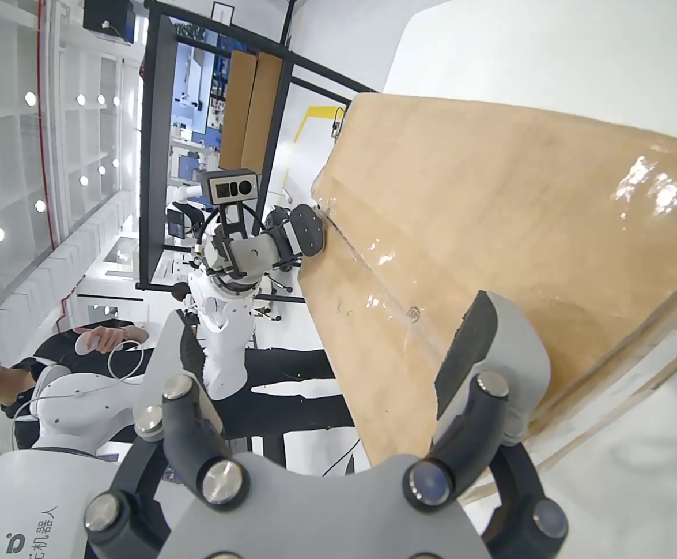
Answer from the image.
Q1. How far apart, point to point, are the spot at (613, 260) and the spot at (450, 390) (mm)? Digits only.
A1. 80

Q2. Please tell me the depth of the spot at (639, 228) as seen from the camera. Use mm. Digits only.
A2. 91

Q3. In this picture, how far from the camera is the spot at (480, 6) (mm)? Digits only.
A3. 368

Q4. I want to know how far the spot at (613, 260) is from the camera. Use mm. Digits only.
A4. 97

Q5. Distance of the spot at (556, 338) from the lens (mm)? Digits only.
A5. 108

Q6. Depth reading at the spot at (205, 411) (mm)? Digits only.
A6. 75

